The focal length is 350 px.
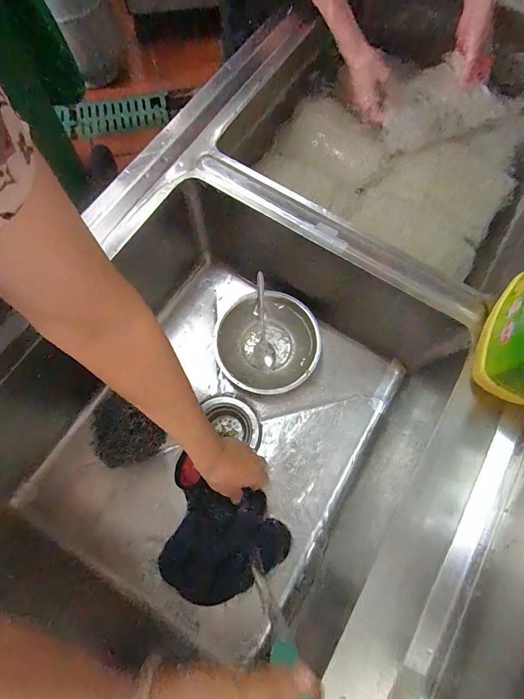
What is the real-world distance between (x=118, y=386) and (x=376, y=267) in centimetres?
32.0

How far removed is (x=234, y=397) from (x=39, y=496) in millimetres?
306

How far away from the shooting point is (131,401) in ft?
1.182

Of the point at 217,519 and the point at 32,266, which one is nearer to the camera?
the point at 32,266

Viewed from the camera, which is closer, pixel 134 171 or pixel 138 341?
pixel 138 341

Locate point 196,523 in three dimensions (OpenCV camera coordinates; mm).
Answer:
(-97, 256, 524)

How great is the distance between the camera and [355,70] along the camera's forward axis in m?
0.557

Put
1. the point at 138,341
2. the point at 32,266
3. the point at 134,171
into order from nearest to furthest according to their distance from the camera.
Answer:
the point at 32,266 < the point at 138,341 < the point at 134,171

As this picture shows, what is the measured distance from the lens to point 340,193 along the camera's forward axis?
0.591m

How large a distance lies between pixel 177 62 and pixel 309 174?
1.365 meters

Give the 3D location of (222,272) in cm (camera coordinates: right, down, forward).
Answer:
(-6.9, -13.5, 60.9)

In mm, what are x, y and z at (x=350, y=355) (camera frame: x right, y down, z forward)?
(149, 10, 588)

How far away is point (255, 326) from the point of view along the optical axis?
58.9 centimetres

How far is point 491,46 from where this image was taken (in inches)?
26.45

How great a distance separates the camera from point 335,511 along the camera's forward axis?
523 millimetres

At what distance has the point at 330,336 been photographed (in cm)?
59.0

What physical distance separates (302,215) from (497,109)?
0.451 metres

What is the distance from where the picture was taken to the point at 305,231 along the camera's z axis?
0.435m

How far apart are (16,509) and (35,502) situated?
0.88 inches

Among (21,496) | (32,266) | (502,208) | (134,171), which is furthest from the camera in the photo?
(502,208)

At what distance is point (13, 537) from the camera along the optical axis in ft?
1.567

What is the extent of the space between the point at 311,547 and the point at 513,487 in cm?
27.0

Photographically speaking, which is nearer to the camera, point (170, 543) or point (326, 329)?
point (170, 543)
